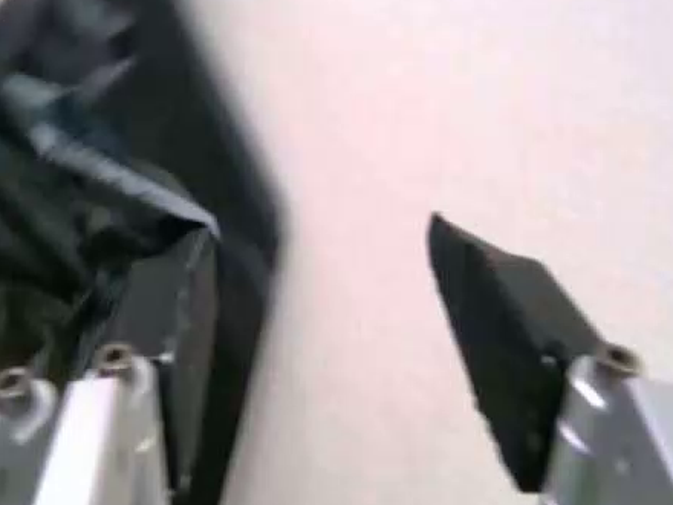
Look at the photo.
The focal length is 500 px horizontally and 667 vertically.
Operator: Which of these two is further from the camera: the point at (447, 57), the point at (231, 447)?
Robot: the point at (231, 447)
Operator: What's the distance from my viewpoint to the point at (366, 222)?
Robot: ~31.0 cm
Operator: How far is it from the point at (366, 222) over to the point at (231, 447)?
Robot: ~15.4 cm
